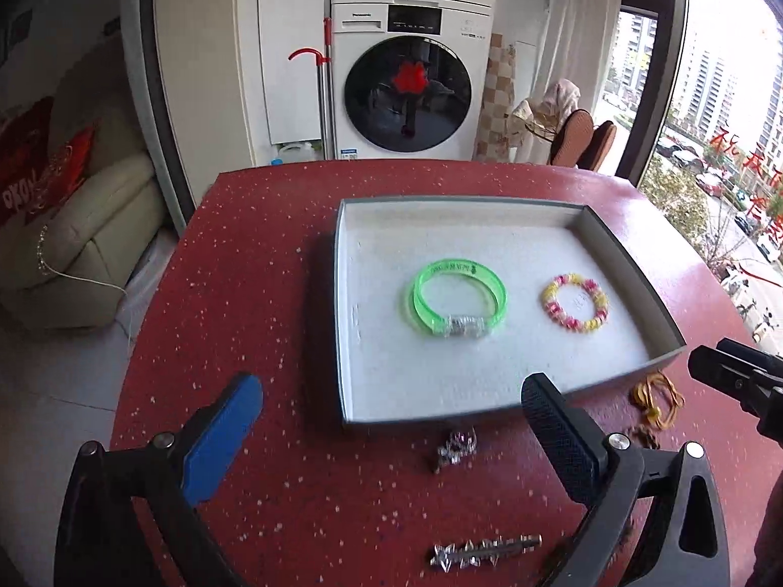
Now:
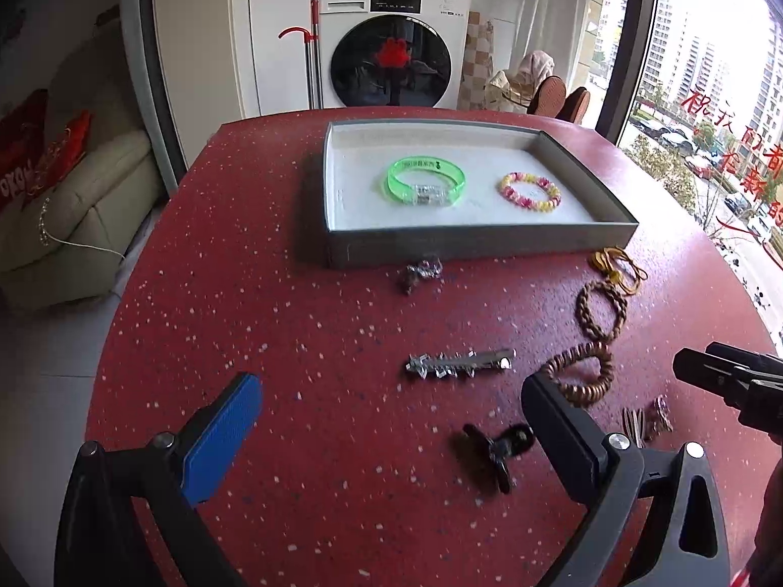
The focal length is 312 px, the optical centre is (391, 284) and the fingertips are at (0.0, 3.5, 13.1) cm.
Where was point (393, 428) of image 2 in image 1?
out of view
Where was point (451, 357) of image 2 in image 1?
[476, 546]
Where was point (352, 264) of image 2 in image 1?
[372, 435]
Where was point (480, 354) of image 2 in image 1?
[507, 540]
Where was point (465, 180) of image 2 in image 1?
[506, 298]
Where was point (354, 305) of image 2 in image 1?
[375, 486]
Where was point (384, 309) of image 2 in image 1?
[409, 491]
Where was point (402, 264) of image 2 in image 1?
[430, 430]
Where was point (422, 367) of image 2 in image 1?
[446, 558]
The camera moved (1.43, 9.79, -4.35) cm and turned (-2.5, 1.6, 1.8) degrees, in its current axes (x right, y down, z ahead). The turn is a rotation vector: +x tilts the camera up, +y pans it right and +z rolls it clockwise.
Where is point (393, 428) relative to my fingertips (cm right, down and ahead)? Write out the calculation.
Match in image 1: out of view, so can't triangulate
Depth ~ 15.2 cm
Right of the camera ~ 0.1 cm
Down from the camera ~ 7.6 cm
From the fingertips = (right, down, depth) - fingertips = (0.1, 7.6, 15.2) - (0.0, 3.5, 13.1) = (0.1, 4.1, 2.1) cm
Between the fingers? no
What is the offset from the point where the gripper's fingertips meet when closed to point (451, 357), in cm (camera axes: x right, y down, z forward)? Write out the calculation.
Match in image 1: (476, 546)
Lens distortion: too large to triangulate
Depth ~ 17.4 cm
Right of the camera ~ 3.5 cm
Down from the camera ~ 4.2 cm
From the fingertips = (right, down, depth) - fingertips = (3.5, 4.2, 17.4) - (0.0, 3.5, 13.1) = (3.5, 0.7, 4.3) cm
Between the fingers? no
